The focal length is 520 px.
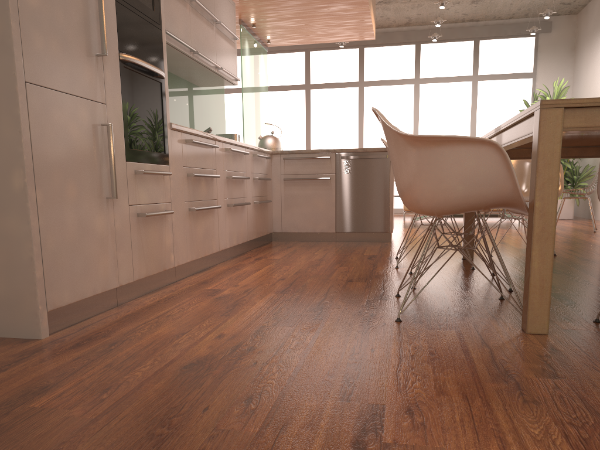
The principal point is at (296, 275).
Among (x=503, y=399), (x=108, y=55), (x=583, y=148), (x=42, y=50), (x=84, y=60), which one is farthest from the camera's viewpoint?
(x=583, y=148)

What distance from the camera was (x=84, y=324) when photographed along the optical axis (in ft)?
6.81

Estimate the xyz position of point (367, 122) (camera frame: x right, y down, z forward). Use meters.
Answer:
(1.36, -2.89, 9.80)

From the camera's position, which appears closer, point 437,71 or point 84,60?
point 84,60

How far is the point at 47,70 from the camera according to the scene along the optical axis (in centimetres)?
187

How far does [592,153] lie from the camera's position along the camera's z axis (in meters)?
3.51

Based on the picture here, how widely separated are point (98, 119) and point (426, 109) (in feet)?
27.6

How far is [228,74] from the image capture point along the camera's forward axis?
4791mm

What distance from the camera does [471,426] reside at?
3.78ft

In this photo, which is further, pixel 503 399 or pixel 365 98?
pixel 365 98

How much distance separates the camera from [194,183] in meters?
3.23

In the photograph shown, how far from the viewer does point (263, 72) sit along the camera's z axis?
24.7 ft

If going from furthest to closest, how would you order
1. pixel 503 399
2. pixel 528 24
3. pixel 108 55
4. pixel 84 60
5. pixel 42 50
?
pixel 528 24 → pixel 108 55 → pixel 84 60 → pixel 42 50 → pixel 503 399

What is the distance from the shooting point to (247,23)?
21.8 ft

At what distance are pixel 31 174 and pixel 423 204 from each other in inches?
57.1

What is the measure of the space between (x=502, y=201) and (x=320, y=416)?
1.20 m

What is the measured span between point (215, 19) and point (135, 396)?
12.7 feet

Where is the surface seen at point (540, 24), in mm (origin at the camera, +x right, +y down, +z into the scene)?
(4221, -4322, 8929)

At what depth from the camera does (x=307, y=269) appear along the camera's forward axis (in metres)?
3.42

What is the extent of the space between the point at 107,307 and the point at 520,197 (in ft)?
5.80

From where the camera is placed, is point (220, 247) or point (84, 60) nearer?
point (84, 60)

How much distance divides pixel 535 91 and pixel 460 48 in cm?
154

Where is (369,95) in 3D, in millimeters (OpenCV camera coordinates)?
(1377, -3381, 9712)
